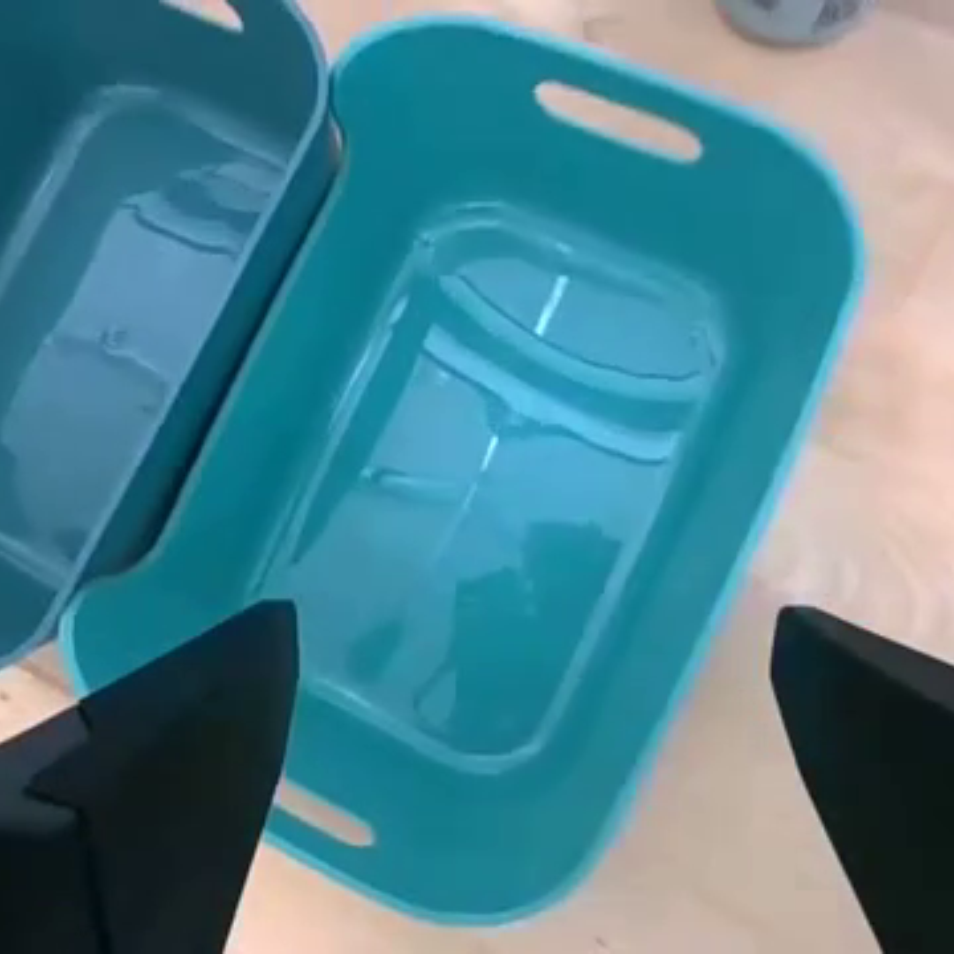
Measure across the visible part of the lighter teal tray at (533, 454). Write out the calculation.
Real size ≈ 20.4 cm
Edges: (281, 846), (660, 81)
Size in the image = √((660 - 281)² + (846 - 81)²) = 854 px
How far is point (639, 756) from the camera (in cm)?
19.2
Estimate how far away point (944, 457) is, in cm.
26.4
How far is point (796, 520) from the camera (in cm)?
26.9
